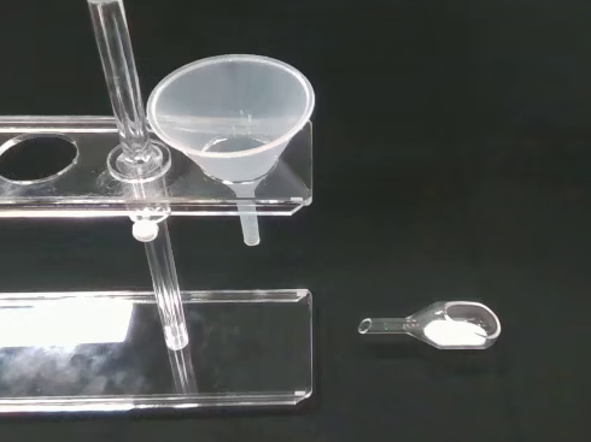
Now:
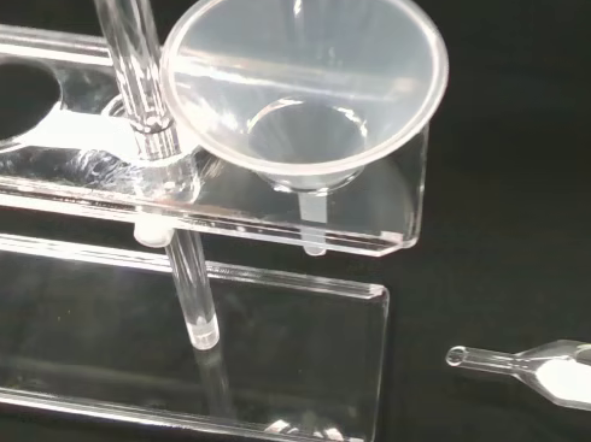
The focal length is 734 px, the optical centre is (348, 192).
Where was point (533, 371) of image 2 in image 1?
[420, 327]
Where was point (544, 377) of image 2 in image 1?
[428, 332]
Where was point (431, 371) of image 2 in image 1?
[348, 343]
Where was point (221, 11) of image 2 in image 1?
[176, 84]
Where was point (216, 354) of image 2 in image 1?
[186, 353]
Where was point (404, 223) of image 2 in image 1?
[303, 191]
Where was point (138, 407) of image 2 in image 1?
[129, 397]
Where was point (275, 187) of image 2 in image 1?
[222, 182]
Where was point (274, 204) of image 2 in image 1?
[222, 193]
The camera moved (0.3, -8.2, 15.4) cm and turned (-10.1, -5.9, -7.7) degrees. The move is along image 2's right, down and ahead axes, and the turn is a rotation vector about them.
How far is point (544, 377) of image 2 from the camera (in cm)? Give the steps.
In image 1: (428, 332)
Lens distortion: small
Corrected for the turn = (428, 332) rotated by (10.1, 5.9, 7.7) degrees = (492, 217)
Shift in y = 217 - 377 = -160 px
Pixels from centre = 217 - 192 = 25 px
Depth = (focal length * move down - pixels from centre * move ahead) / shift = (734 * (-8.2) - 25 * 15.4) / (-160) = (-6018.8 - 385) / (-160) = -6403.8 / (-160) = 40.0 cm
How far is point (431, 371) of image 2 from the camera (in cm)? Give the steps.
In image 1: (348, 343)
Lens distortion: small
Corrected for the turn = (348, 343) rotated by (10.1, 5.9, 7.7) degrees = (412, 216)
Shift in y = 216 - 371 = -155 px
Pixels from centre = 216 - 192 = 24 px
Depth = (focal length * move down - pixels from centre * move ahead) / shift = (734 * (-8.2) - 24 * 15.4) / (-155) = (-6018.8 - 369.6) / (-155) = -6388.4 / (-155) = 41.2 cm
